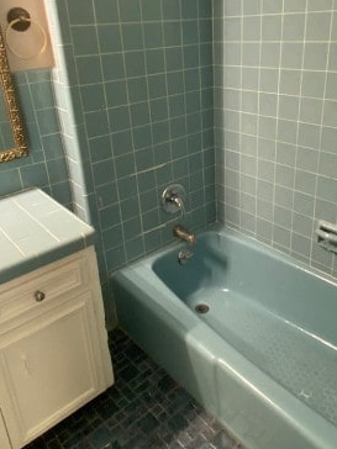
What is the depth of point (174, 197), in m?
1.962
